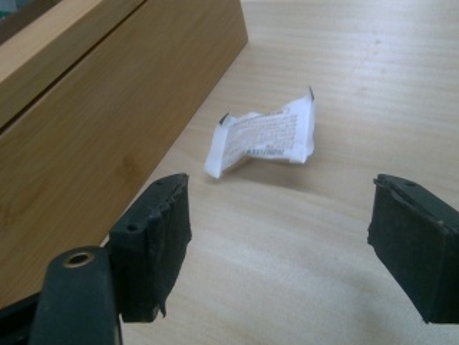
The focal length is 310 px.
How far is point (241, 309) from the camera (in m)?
0.135
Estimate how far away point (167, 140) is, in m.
0.192
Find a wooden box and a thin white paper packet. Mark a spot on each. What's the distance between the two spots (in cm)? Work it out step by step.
Wooden box: at (73, 105), depth ≈ 13.2 cm
Thin white paper packet: at (271, 135), depth ≈ 16.3 cm
Gap in the image plane ≈ 8.7 cm
Depth gap = 16.3 - 13.2 = 3.1 cm
Distance = √(gap in the image plane² + depth gap²) = √(8.7² + 3.1²) = 9.2 cm
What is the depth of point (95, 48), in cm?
13.6
